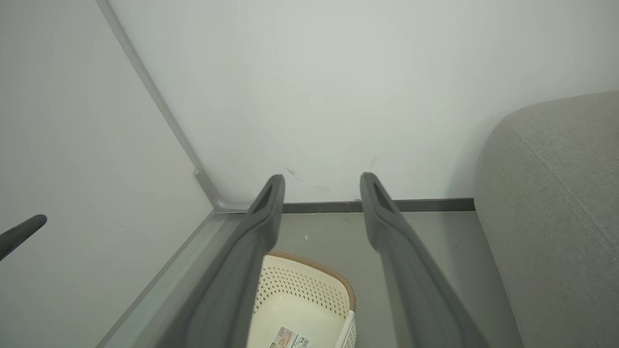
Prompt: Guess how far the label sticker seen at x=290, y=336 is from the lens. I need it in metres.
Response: Estimated at 0.50 metres.

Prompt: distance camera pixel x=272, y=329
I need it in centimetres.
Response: Roughly 52 centimetres.

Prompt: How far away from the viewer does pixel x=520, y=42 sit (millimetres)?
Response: Pixel x=520, y=42 sits about 394 millimetres away.

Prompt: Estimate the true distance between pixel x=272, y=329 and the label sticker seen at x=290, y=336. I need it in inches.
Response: The distance is about 2 inches.

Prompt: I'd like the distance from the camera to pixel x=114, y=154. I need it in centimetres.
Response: Depth: 58 centimetres.

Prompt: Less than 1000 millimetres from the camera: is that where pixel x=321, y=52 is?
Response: yes

